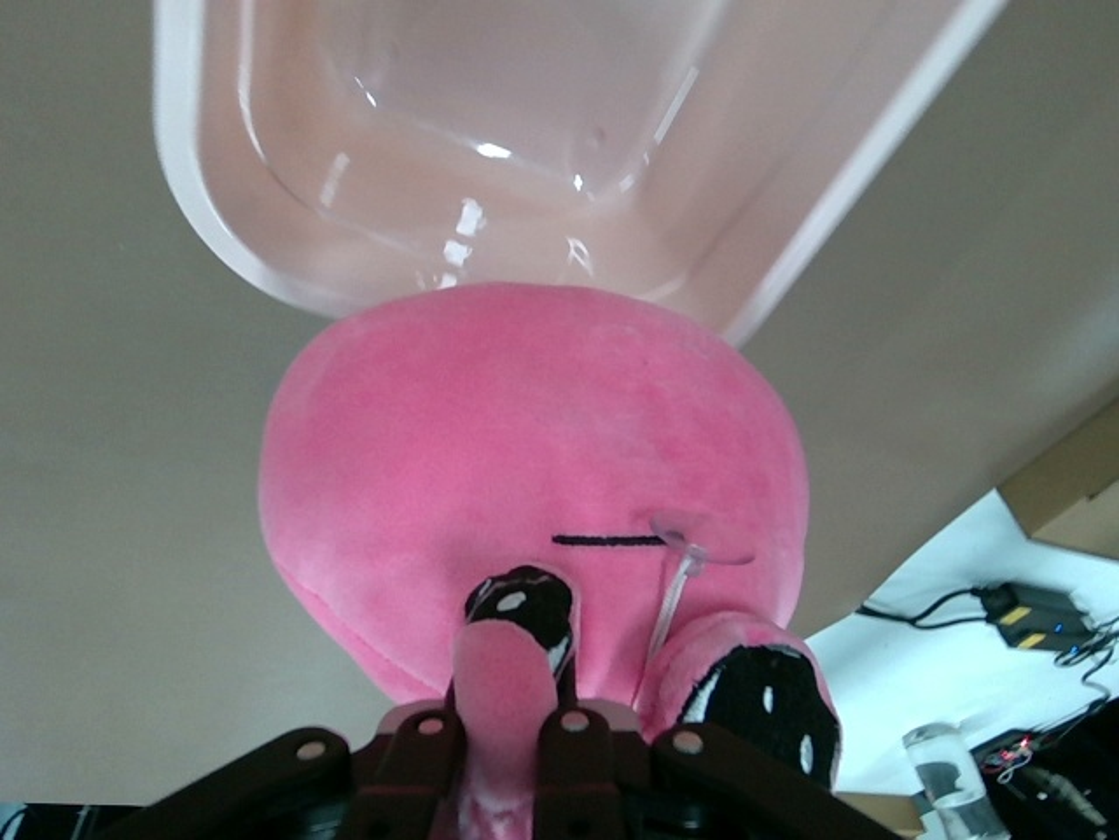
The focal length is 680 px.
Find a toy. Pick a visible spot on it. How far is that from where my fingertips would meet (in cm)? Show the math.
Where the fingertips would meet: pixel (518, 669), depth ≈ 16.4 cm
Toy: pixel (502, 464), depth ≈ 18.5 cm
Ahead = object depth - fingertip depth = 18.5 - 16.4 = 2.1 cm
Right of the fingertips ≈ -0.6 cm
Down from the fingertips ≈ -4.8 cm
Total distance = √(ahead² + right² + down²) = √(2.1² + (-0.6)² + (-4.8)²) = 5.3 cm
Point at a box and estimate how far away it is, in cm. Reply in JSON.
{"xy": [1062, 499], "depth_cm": 58.2}
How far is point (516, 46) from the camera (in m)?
0.333
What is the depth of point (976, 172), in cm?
41.1
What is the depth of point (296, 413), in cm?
21.5
